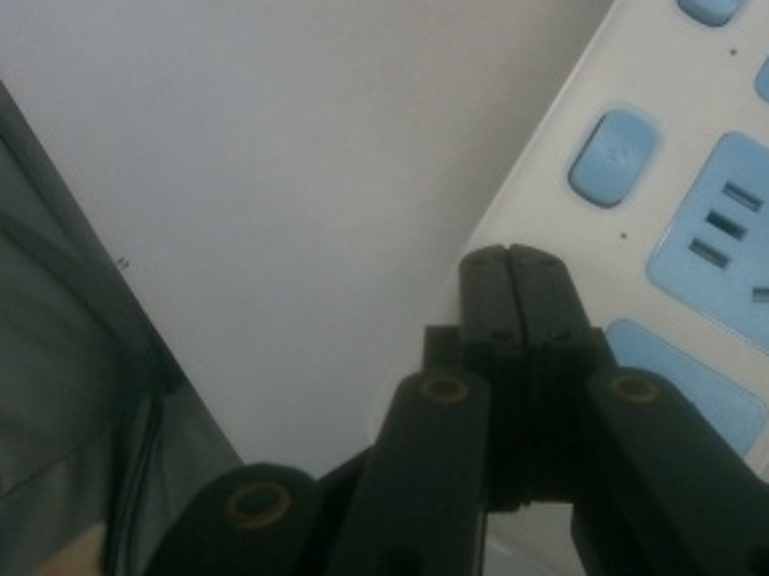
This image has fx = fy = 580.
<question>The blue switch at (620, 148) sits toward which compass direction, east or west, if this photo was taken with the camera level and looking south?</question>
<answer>west</answer>
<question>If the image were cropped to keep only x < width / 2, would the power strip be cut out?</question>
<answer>yes</answer>
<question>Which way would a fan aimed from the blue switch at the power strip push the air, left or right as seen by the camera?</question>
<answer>right</answer>
